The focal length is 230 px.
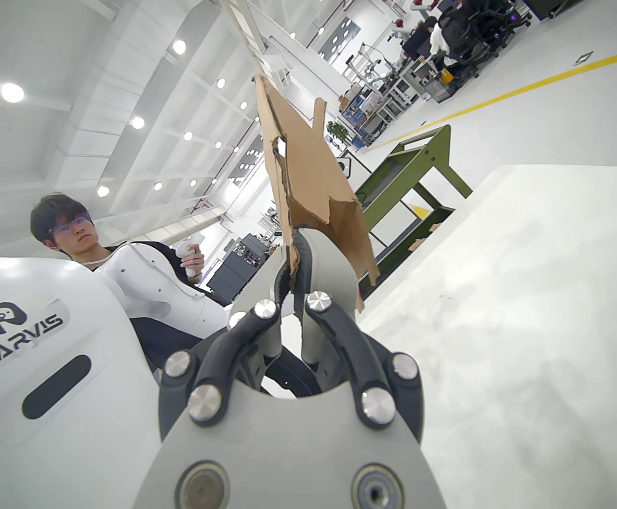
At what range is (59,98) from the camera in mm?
2403

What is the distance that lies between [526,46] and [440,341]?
13.676 ft

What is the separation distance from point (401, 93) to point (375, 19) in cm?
219.6

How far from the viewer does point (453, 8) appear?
113.82 inches

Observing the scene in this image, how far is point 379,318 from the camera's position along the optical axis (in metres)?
0.612

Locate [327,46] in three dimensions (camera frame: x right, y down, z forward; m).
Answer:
(0.853, -5.166, 5.738)

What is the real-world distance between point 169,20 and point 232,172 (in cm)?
362.5

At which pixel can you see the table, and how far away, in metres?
(506, 299), 0.356 metres

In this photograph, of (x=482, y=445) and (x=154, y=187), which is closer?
(x=482, y=445)

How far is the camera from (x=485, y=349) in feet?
1.110

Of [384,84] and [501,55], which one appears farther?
[384,84]

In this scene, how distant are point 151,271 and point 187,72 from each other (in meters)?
4.628

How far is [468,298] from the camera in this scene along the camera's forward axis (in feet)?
1.374

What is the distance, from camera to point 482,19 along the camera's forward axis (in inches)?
115.44

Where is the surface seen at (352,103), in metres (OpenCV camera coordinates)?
(1.385, -3.458, 5.494)

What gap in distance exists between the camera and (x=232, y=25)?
3.868 meters

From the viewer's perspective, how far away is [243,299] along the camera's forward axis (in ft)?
0.316

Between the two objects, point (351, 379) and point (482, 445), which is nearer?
point (351, 379)
